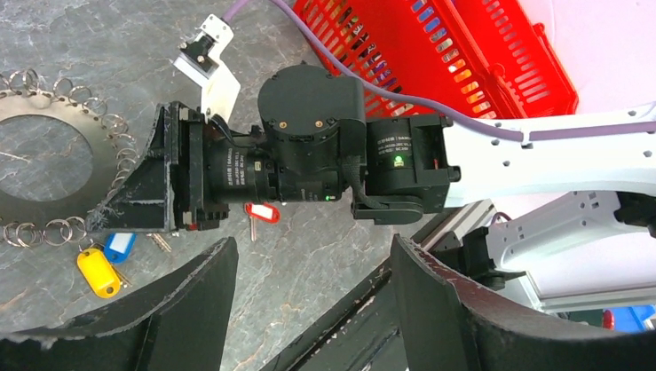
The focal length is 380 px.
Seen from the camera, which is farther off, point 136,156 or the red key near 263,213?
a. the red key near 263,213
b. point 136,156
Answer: a.
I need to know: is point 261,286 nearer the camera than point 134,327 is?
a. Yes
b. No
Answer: b.
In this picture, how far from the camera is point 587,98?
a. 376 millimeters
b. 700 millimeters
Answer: b.
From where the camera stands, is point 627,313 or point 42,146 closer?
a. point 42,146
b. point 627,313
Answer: a.
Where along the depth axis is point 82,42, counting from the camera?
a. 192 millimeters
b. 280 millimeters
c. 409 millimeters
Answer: c.
